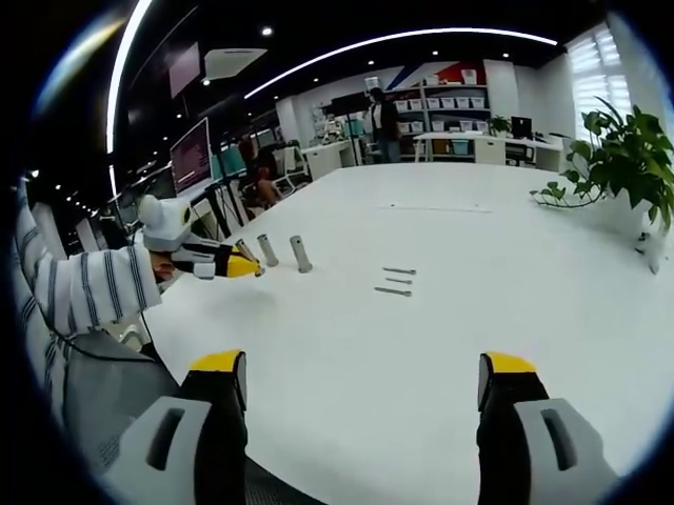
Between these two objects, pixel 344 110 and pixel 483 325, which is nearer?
pixel 483 325

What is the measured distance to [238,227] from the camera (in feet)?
6.50

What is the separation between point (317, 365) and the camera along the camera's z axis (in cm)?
22.8

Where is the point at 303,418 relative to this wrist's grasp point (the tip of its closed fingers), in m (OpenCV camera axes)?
(-0.050, 0.096, 0.049)

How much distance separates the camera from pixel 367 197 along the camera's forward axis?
669 mm

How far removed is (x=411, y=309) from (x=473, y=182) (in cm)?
59.5

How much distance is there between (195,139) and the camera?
58.3 centimetres

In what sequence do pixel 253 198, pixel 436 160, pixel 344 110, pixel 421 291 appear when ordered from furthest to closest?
pixel 436 160 > pixel 344 110 > pixel 253 198 > pixel 421 291

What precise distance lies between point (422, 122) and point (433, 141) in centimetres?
51.7

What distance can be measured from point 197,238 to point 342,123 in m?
4.45

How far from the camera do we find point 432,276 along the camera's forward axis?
0.32 metres

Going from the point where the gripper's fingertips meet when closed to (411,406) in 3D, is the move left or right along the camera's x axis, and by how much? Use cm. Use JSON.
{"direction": "right", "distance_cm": 5.2}

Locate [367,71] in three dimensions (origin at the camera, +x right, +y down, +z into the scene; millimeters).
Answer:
(403, -4675, 4129)

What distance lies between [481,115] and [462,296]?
5.12 m

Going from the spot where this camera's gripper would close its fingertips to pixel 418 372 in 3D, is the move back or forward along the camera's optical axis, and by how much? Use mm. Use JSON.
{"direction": "forward", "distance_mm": 71}

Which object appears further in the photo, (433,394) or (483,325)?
(483,325)

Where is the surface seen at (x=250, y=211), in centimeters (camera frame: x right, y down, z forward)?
(-112.2, -51.1, 227.9)

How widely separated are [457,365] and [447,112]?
17.122 ft

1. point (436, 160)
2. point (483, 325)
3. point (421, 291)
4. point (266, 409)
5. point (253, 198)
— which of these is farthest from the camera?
point (436, 160)

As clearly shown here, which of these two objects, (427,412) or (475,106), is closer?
(427,412)

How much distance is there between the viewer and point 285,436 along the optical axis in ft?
0.52

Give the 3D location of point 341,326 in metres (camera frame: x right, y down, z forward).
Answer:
(-0.011, 0.086, 0.271)

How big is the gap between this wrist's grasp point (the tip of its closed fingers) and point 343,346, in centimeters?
12.7

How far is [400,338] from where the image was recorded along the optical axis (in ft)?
0.78

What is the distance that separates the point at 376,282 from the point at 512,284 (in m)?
0.21

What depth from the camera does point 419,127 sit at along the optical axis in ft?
13.91

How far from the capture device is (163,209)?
0.21m
